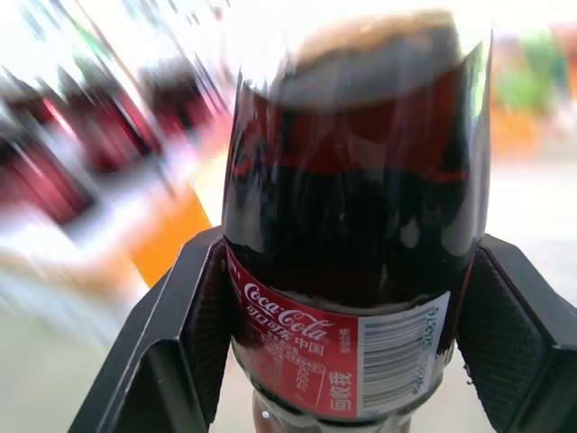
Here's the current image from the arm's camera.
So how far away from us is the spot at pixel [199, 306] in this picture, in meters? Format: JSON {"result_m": 0.062}
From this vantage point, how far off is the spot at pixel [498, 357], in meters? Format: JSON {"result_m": 0.064}
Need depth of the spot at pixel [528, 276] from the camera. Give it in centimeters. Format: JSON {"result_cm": 6.5}
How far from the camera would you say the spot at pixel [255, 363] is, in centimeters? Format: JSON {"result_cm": 7.0}
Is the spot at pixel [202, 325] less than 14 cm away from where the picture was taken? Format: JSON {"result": true}
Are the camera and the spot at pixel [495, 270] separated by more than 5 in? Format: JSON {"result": false}
